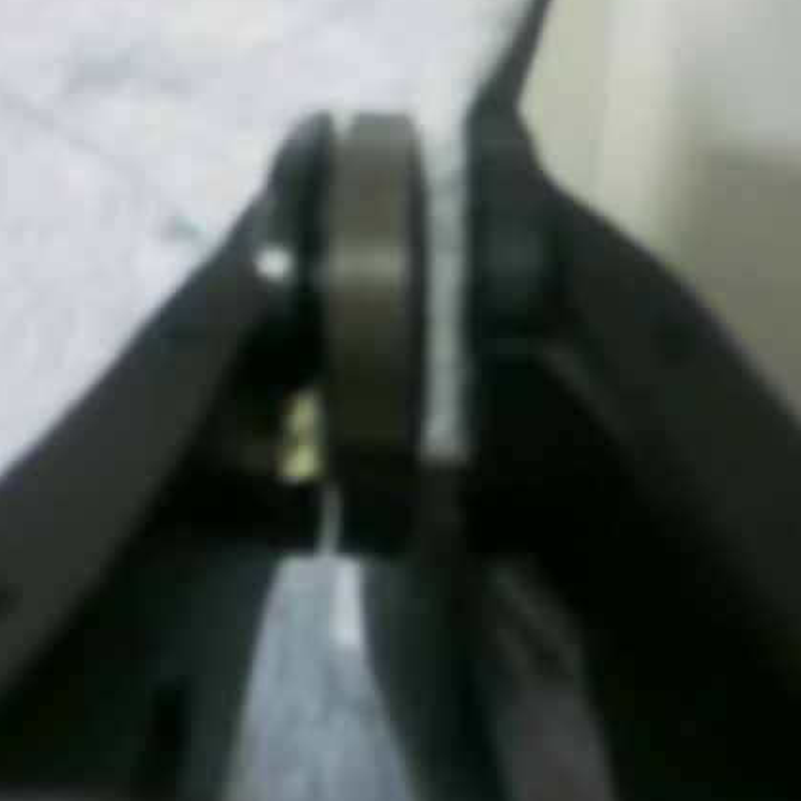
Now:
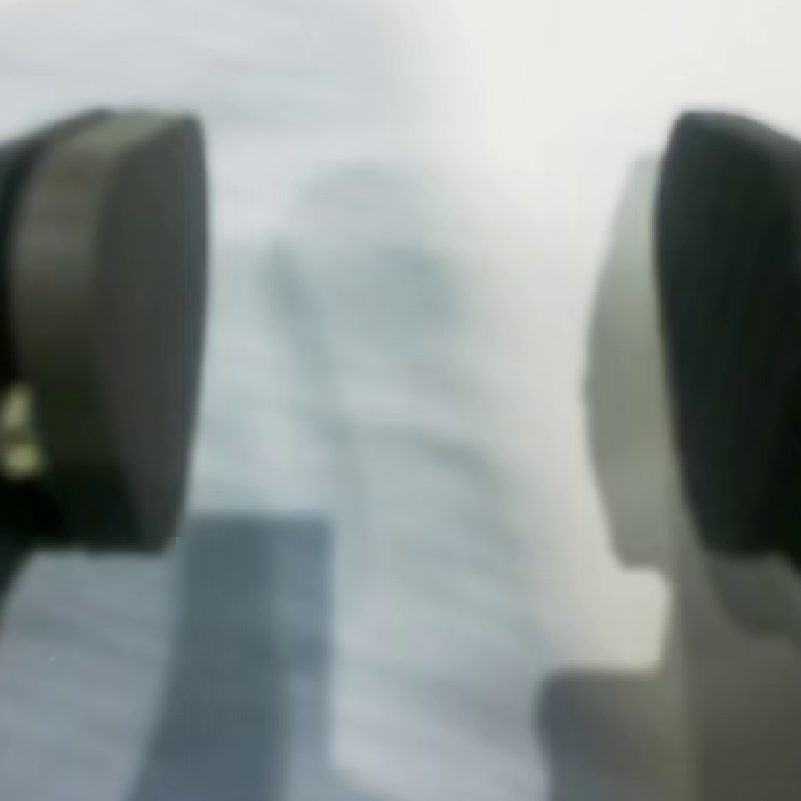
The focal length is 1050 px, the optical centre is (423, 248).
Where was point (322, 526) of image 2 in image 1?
hidden
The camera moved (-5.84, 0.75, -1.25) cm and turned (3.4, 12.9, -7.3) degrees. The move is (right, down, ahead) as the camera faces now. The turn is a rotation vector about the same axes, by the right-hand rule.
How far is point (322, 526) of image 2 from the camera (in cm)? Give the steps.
Same point in image 1: hidden, so can't triangulate
Estimated depth ≈ 12.5 cm
